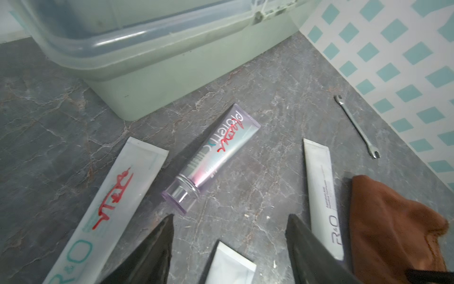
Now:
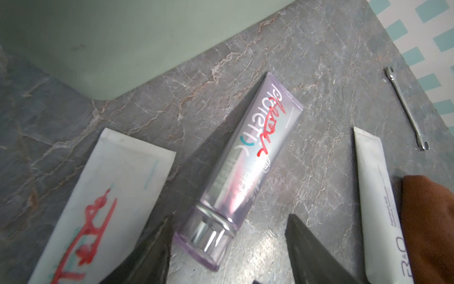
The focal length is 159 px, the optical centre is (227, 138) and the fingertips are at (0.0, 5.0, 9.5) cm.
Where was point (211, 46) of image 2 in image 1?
[194, 89]
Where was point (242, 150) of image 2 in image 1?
[208, 147]
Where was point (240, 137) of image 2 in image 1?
[207, 140]
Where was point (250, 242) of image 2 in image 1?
[216, 212]
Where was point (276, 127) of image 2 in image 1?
[234, 136]
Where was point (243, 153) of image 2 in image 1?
[208, 150]
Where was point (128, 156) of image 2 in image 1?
[141, 151]
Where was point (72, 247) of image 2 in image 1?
[109, 193]
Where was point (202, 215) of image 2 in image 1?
[179, 180]
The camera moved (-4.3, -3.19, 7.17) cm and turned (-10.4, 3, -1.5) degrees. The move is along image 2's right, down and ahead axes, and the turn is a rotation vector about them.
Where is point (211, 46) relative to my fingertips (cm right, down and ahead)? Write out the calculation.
Match in image 1: (194, 89)
Lens distortion: small
Corrected for the turn = (194, 89) rotated by (10.4, -3, 1.5) degrees = (184, 53)
Disparity in x = 184 - 211 = -27 px
Pixels from centre = 184 - 227 = -43 px
Depth = (focal length * move right - pixels from centre * move ahead) / disparity = (159 * (-4.3) - (-43) * 7.17) / (-27) = (-683.7 - (-308.31)) / (-27) = -375.39 / (-27) = 13.9 cm
Right of the camera: about -1.4 cm
Down from the camera: about -7.6 cm
Offset = (right, down, depth) - fingertips = (-1.4, -7.6, 13.9) - (0.0, 5.0, 9.5) = (-1.4, -12.6, 4.4) cm
Would closing now pinch that exact spot? no
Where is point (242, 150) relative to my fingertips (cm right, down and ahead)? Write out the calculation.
Match in image 1: (208, 147)
Lens distortion: small
Corrected for the turn = (208, 147) rotated by (10.4, -3, 1.5) degrees = (199, 117)
Disparity in x = 199 - 242 = -43 px
Pixels from centre = 199 - 227 = -28 px
Depth = (focal length * move right - pixels from centre * move ahead) / disparity = (159 * (-4.3) - (-28) * 7.17) / (-43) = (-683.7 - (-200.76)) / (-43) = -482.94 / (-43) = 11.2 cm
Right of the camera = (x - centre x) * depth / focal length = (242 - 227) * 11.2 / 159 = 1.1 cm
Down from the camera = (y - centre y) * depth / focal length = (150 - 138) * 11.2 / 159 = 0.8 cm
Offset = (right, down, depth) - fingertips = (1.1, 0.8, 11.2) - (0.0, 5.0, 9.5) = (1.1, -4.2, 1.7) cm
Would closing now pinch that exact spot? no
